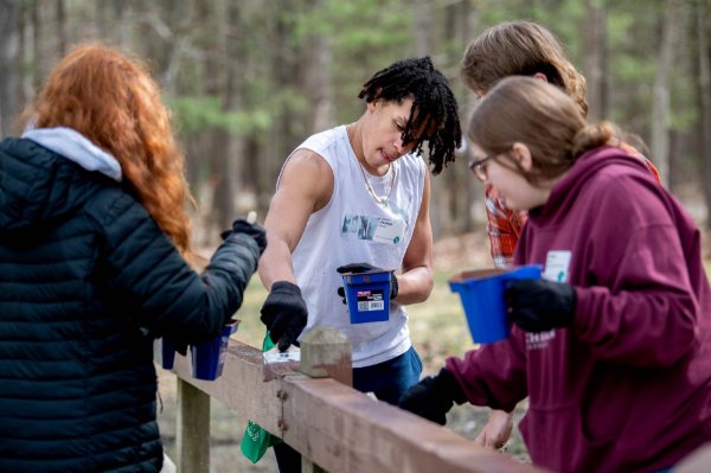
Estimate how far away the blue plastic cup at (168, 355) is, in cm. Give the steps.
Edge pixels: (168, 339), (168, 370)
Real span ≈ 10.2 cm
Apparent span = 370 - 339 = 31 px
Focal length ≈ 1000 px
Depth = focal length × real span / apparent span = 1000 × 10.2 / 31 = 329.0 cm
